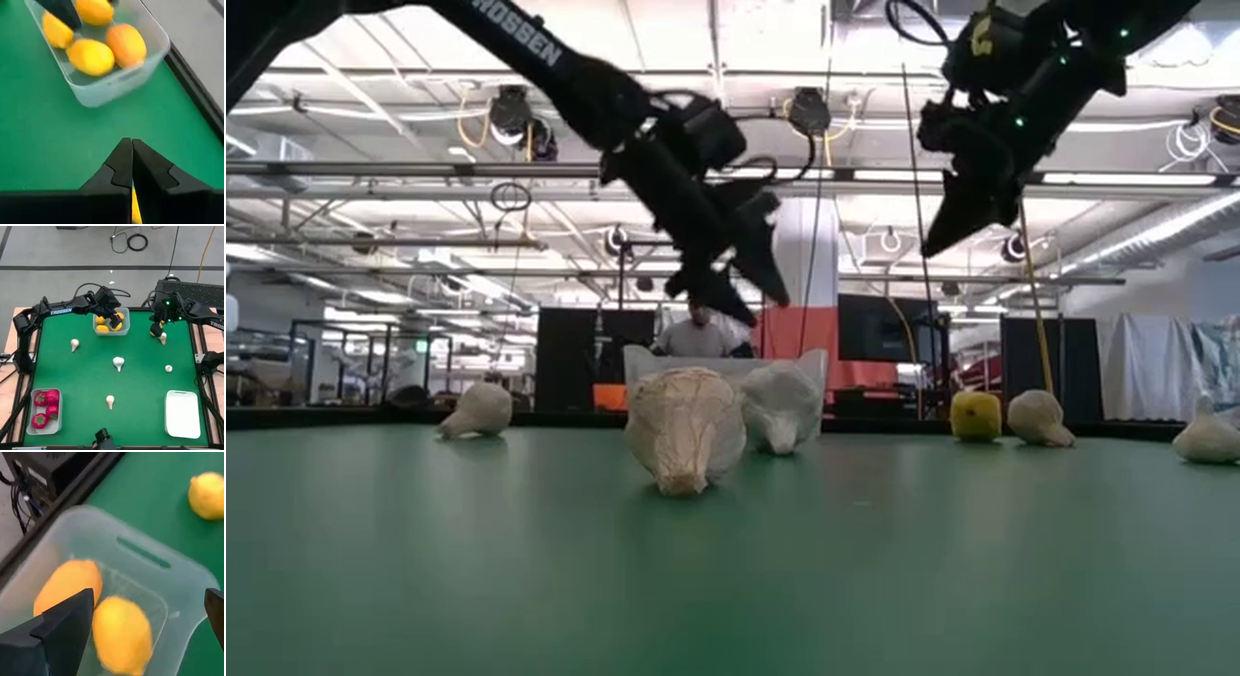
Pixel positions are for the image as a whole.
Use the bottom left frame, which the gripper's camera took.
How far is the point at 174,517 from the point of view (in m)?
0.278

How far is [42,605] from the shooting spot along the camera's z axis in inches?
6.57

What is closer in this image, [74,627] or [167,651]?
[74,627]

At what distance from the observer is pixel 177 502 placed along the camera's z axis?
288 mm

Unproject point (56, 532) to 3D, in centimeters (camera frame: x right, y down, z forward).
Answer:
(-4.3, -2.5, 16.3)

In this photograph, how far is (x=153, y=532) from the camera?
265mm

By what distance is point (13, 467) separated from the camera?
74.4 cm

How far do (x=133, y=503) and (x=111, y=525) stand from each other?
4.79 inches

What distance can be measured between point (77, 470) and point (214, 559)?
55.0 centimetres

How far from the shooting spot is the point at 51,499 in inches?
28.04

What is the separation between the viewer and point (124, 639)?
166 mm

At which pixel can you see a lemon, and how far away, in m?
[211,494], 0.247 m

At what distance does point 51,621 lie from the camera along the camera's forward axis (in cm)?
7.2

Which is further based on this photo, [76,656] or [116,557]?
[116,557]

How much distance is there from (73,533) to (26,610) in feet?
0.268

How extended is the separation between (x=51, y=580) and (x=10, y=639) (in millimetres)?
114

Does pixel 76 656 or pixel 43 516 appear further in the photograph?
pixel 43 516

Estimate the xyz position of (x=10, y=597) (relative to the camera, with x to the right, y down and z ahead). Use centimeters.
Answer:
(-7.2, 2.4, 15.1)
